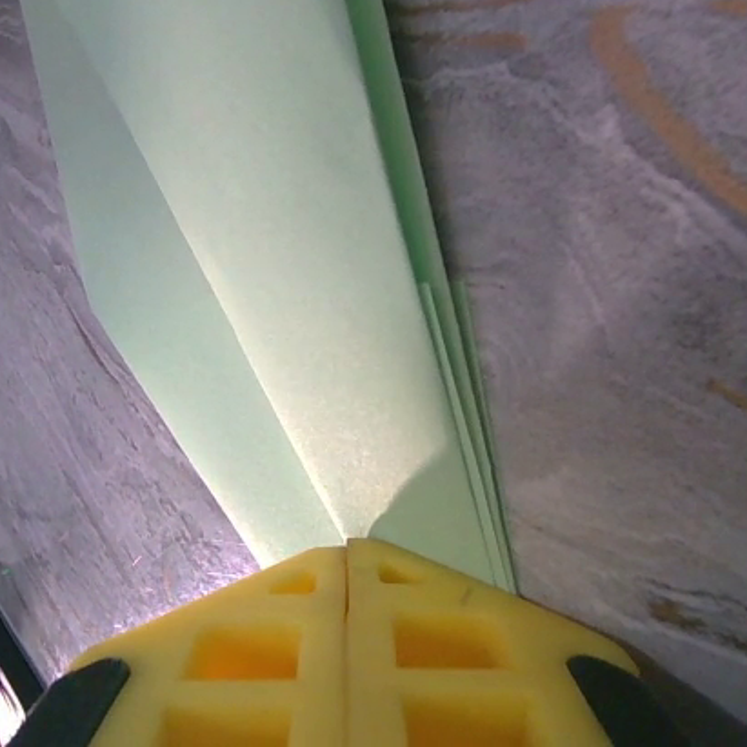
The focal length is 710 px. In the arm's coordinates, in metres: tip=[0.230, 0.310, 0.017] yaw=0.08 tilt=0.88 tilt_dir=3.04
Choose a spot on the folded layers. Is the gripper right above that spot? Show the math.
Folded layers: at (248, 239)
Going straight down, the gripper lands at: (368, 569)
Error right in the picture ~ -0.015 m
Error up in the picture ~ 0.043 m
Picture right, in the arm's axes = (cos(yaw), sin(yaw)) = (cos(0.08), sin(0.08)) = (0.997, 0.080)
Picture up, in the arm's axes = (-sin(yaw), cos(yaw)) = (-0.080, 0.997)
Move = error right * picture right + error up * picture up = -0.015 * (0.997, 0.080) + 0.043 * (-0.080, 0.997) = (-0.018, 0.042) m
Target = tip + move = (0.230, 0.310) + (-0.018, 0.042) = (0.212, 0.352) m
Length of the move = sqrt((-0.018)**2 + 0.042**2) = 0.046 m
Lined up (within 0.02 m)? 0.046 >= 0.02, so no
